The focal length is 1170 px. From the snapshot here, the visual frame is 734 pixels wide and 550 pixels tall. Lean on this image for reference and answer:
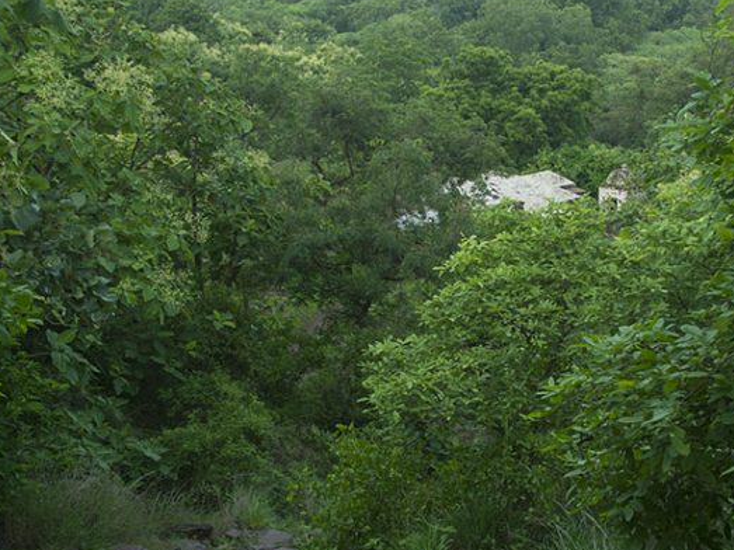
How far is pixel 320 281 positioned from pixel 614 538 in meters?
7.62

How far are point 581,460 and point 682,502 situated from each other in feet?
1.46

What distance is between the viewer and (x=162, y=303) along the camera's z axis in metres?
8.94

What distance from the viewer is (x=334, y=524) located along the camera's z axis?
637 centimetres

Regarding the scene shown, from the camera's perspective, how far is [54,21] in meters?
2.85

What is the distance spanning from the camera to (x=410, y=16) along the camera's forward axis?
45147 millimetres

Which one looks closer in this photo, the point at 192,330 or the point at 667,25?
the point at 192,330

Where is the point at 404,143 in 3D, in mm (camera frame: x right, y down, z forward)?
(426, -1440, 13009)

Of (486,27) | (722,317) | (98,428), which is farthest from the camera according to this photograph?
(486,27)

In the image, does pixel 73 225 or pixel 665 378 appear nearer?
pixel 665 378

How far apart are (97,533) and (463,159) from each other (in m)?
8.73

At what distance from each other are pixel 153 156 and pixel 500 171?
20.6 feet

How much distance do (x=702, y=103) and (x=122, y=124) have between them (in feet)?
20.2

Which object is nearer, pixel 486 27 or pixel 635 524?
pixel 635 524

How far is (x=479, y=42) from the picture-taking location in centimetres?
4432

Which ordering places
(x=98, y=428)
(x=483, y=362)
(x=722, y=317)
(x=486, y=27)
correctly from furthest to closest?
(x=486, y=27)
(x=98, y=428)
(x=483, y=362)
(x=722, y=317)

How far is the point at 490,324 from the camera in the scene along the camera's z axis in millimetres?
6552

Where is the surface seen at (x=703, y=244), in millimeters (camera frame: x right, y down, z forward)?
(1390, -128, 4735)

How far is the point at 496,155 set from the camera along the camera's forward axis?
14.9 m

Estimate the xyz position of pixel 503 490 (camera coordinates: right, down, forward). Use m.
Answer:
(0.73, 1.16, 6.25)

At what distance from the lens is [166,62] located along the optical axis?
35.3 feet

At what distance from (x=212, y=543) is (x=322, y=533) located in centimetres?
157

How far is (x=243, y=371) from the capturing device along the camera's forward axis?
38.2ft
